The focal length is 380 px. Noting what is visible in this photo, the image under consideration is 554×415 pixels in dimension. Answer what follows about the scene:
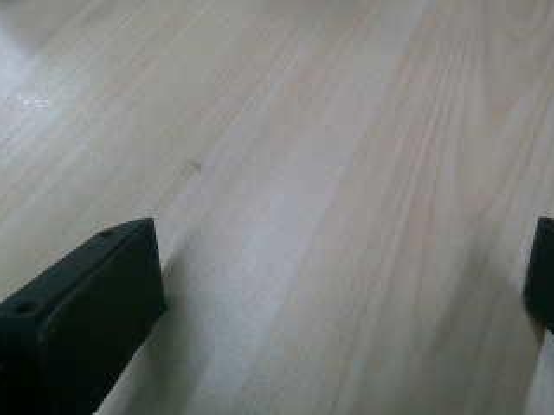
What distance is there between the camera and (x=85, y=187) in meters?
0.117

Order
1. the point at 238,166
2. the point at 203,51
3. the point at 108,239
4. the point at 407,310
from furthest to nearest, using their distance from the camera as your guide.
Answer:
the point at 203,51
the point at 238,166
the point at 407,310
the point at 108,239

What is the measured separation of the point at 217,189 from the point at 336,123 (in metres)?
0.044

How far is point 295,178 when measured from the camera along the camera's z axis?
11.4 cm

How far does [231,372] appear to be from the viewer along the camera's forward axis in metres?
0.091

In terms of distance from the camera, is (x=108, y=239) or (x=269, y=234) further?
(x=269, y=234)

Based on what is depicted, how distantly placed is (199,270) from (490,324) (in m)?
0.077

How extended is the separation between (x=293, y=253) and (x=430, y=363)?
0.044 meters

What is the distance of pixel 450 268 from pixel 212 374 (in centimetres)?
6.7

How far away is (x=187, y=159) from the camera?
0.119 metres

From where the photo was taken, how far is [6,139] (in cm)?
12.6

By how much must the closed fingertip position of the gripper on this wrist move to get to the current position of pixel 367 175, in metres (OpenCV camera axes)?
(0.010, -0.017, 0.000)

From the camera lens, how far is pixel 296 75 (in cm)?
13.2

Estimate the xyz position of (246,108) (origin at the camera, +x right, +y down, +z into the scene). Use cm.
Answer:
(-1.0, -3.3, 12.7)

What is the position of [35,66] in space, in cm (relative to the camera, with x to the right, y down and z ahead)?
(-8.6, -5.1, 14.1)

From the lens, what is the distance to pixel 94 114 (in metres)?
0.129

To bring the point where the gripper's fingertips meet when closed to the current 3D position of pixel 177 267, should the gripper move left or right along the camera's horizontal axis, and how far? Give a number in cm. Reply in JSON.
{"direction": "left", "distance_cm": 4.5}

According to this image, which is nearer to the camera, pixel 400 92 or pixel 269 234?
pixel 269 234

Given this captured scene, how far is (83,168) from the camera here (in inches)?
4.72

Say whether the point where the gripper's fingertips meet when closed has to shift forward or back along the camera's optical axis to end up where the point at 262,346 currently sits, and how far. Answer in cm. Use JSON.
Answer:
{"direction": "back", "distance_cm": 1.9}

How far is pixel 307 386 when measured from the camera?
88mm

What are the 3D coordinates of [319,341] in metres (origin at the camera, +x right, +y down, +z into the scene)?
(0.011, 0.033, 0.093)

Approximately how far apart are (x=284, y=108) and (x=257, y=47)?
31mm

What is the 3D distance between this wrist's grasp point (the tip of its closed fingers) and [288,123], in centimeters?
3.9

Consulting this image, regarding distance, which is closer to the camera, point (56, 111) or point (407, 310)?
point (407, 310)

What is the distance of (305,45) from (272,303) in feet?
0.313

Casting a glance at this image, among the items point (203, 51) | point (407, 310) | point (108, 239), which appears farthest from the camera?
point (203, 51)
